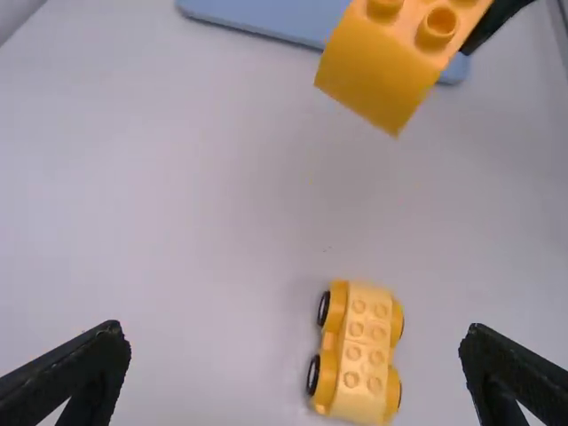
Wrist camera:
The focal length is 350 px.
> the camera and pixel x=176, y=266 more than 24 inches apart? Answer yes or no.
No.
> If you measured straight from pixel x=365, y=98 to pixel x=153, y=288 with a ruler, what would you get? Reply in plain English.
Estimated: 9.1 inches.
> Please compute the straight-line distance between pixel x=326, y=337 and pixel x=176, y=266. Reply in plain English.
approx 5.1 inches
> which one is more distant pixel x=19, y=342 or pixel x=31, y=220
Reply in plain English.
Probably pixel x=31, y=220.
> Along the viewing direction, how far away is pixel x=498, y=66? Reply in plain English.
I'd say 18.0 inches.
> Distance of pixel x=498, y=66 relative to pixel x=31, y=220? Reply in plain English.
About 22.0 inches.
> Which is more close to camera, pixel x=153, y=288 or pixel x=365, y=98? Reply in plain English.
Pixel x=365, y=98 is nearer the lens.
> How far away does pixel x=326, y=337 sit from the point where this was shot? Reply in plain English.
Close to 9.7 inches.
